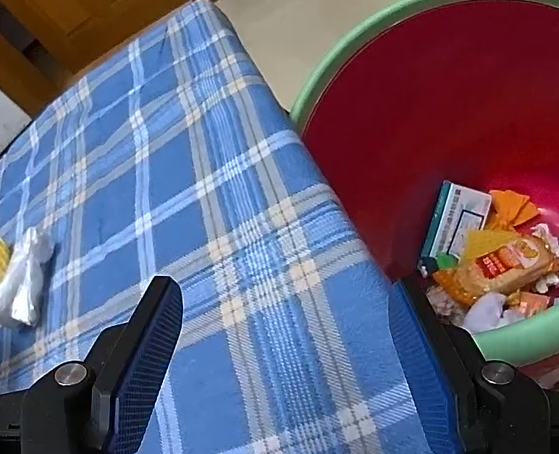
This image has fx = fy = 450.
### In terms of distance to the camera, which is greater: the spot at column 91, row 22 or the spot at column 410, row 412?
The spot at column 91, row 22

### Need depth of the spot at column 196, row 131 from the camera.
28.6 cm

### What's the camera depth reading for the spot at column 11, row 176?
42.0 cm

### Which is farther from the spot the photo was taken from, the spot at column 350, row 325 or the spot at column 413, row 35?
The spot at column 413, row 35

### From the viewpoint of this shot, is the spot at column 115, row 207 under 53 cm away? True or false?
True

